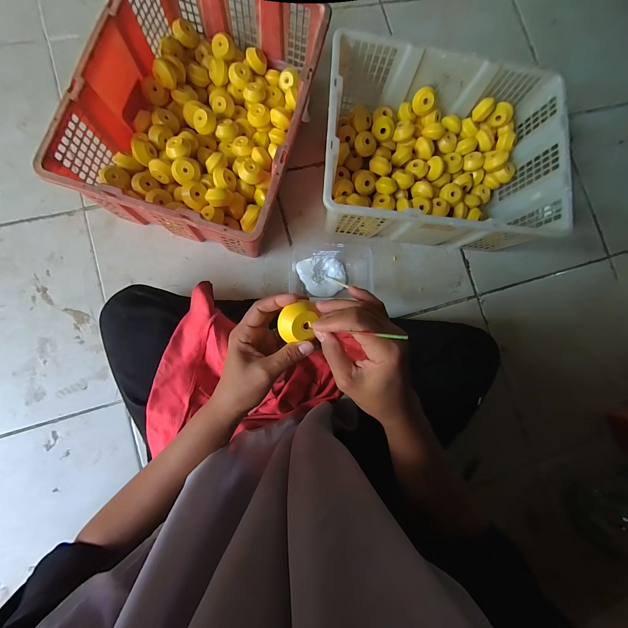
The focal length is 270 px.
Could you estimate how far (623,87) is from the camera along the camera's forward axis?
74.6 centimetres

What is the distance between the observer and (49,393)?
52.1cm

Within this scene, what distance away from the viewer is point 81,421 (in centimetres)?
52.2

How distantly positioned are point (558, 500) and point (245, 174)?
3.112ft

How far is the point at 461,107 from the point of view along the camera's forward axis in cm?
61.7

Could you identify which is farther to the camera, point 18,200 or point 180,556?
point 18,200

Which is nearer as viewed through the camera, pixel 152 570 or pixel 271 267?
pixel 152 570

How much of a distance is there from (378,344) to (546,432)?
0.700 metres

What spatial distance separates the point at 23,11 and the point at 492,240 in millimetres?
1144

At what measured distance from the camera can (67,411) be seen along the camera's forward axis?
1.712ft

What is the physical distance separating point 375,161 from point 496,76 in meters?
0.289

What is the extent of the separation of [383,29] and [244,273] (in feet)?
2.435

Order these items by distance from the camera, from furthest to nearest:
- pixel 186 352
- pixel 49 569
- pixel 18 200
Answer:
1. pixel 18 200
2. pixel 186 352
3. pixel 49 569

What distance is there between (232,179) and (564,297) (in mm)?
851

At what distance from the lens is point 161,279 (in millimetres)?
577

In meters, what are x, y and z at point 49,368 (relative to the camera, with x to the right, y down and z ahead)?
(-0.510, 0.105, 0.530)

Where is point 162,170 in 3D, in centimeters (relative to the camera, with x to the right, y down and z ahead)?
(-29.1, -27.5, 52.7)

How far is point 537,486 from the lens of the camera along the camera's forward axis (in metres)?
0.616

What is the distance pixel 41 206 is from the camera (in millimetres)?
560

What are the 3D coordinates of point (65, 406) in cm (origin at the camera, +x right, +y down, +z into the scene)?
(-47.1, 17.5, 52.2)

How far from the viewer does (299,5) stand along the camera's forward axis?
0.516 meters

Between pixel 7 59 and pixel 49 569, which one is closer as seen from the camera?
pixel 49 569

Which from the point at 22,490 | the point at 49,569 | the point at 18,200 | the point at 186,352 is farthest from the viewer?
the point at 18,200
